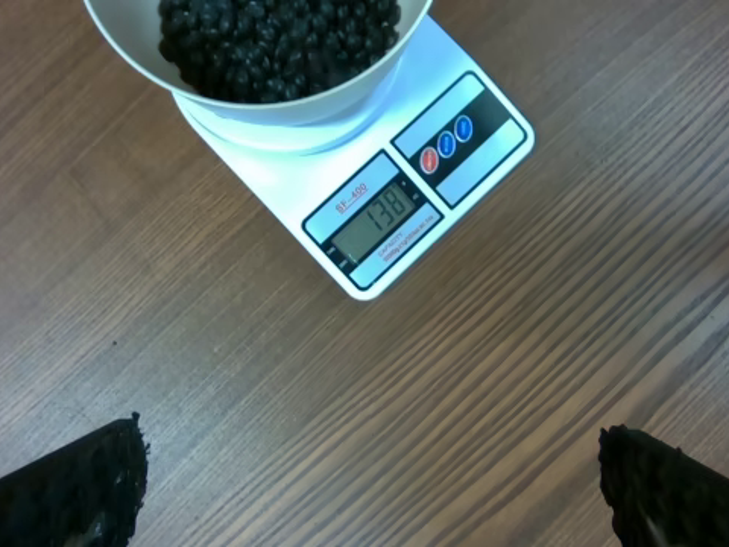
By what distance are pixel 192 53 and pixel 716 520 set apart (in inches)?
11.37

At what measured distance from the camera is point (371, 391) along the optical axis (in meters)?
0.305

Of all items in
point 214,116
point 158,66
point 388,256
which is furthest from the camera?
point 388,256

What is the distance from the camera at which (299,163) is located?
0.291m

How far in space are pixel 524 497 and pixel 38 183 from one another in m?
0.364

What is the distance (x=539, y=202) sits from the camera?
12.26 inches

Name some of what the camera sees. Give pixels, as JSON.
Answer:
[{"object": "bowl", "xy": [280, 119]}]

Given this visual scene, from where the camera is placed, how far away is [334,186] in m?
0.292

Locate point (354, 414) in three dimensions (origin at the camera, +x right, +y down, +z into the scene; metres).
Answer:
(-0.006, 0.087, 0.304)

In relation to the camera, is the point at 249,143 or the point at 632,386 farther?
the point at 632,386

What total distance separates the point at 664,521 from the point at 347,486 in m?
0.248

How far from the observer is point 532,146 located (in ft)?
0.978

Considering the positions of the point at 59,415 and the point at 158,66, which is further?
the point at 59,415

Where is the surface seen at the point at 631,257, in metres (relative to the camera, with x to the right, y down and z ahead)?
(0.171, -0.010, 0.307)

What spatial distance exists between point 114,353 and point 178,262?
6.8 cm

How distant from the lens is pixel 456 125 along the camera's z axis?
0.296m

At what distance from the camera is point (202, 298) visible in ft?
1.023

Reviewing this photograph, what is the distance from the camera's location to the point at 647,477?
0.271ft
